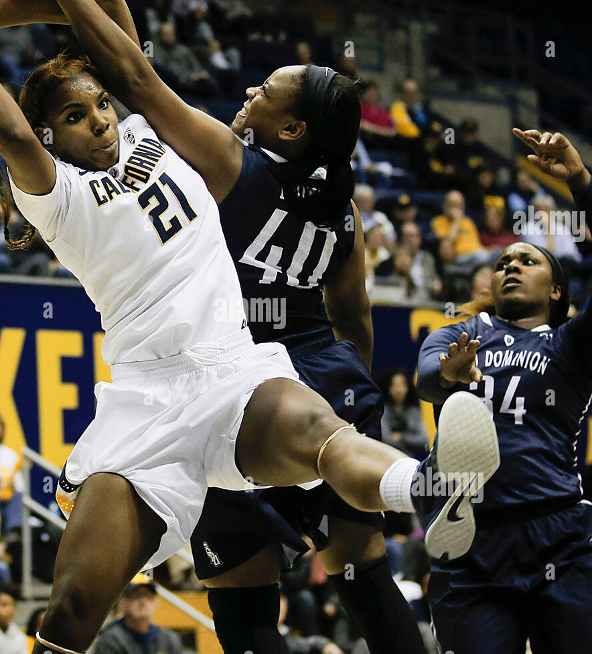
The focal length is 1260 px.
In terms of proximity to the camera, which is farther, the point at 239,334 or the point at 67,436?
the point at 67,436

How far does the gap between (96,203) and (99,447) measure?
26.8 inches

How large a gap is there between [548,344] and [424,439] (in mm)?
5226

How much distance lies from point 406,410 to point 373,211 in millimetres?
2343

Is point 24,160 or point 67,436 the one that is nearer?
point 24,160

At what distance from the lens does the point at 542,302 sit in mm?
4403

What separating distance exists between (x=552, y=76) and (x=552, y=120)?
0.78m

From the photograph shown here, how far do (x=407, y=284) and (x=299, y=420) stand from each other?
7.19 meters

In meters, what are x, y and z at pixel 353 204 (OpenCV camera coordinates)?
(0.20, -0.42, 4.30)

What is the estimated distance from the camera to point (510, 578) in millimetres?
3954

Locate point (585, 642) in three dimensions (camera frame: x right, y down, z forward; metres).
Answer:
(0.88, 0.97, 3.86)

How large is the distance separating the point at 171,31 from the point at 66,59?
792cm

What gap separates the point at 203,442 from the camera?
3476 mm

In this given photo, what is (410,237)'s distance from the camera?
10772mm

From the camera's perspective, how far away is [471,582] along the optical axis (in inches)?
156

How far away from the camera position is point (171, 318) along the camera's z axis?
3.51 metres

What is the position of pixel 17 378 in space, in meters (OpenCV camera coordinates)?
(-1.83, 0.34, 8.20)

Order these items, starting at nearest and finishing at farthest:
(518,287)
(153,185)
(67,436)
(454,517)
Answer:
(454,517) → (153,185) → (518,287) → (67,436)

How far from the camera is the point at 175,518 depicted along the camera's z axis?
11.2ft

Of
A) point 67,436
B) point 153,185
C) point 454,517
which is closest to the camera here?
point 454,517

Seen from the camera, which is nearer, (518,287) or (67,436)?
(518,287)

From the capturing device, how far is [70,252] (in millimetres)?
3577

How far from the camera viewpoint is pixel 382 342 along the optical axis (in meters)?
9.63
